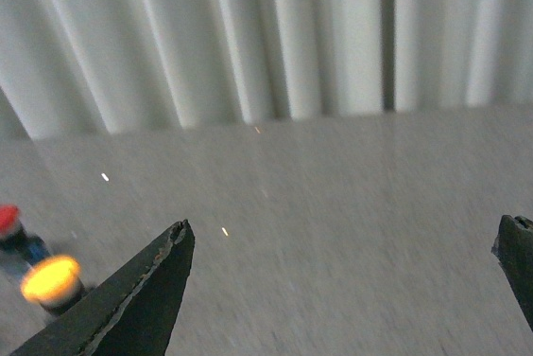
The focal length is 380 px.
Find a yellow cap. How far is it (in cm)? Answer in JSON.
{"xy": [51, 282], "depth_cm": 28.3}
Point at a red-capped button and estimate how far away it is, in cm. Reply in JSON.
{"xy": [9, 211], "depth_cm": 36.0}
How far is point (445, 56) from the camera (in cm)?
61.5
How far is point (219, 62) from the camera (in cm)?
66.1
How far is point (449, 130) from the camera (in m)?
0.537
